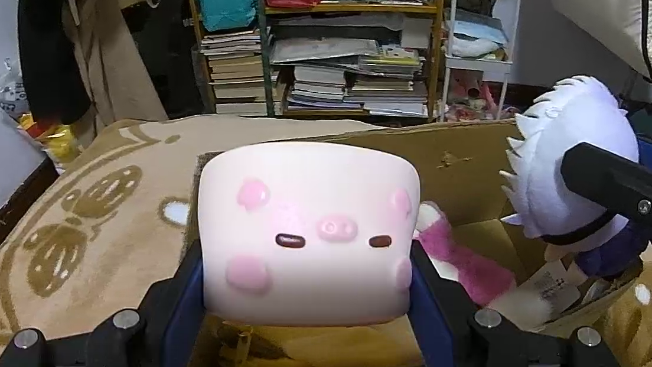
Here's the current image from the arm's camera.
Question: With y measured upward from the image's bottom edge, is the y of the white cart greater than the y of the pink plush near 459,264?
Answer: Yes

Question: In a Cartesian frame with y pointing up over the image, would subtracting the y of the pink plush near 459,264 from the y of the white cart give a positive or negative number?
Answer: Positive

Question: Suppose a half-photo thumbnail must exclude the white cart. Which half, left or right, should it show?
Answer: Left

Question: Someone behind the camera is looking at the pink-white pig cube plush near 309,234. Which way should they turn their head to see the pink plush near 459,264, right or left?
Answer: Right

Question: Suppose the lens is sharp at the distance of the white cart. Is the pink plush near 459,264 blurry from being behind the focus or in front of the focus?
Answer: In front of the focus

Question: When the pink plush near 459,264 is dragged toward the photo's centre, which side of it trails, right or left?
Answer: Right

